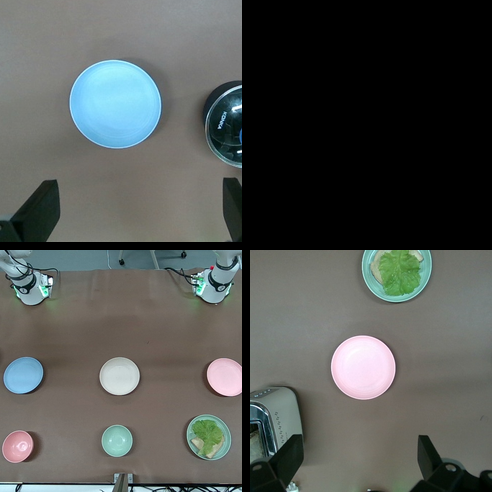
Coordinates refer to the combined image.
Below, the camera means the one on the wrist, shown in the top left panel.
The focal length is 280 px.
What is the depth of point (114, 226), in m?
0.670
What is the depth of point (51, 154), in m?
0.643
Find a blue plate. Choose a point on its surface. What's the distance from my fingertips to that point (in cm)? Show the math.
Where the fingertips would meet: pixel (141, 184), depth ≈ 16.4 cm
Blue plate: pixel (115, 103), depth ≈ 62.1 cm
Ahead = object depth - fingertip depth = 62.1 - 16.4 = 45.7 cm
Right of the fingertips ≈ -8.7 cm
Down from the fingertips ≈ -1.2 cm
Total distance = sqrt(ahead^2 + right^2 + down^2) = sqrt(45.7^2 + (-8.7)^2 + (-1.2)^2) = 46.5 cm
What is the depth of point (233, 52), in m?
0.602
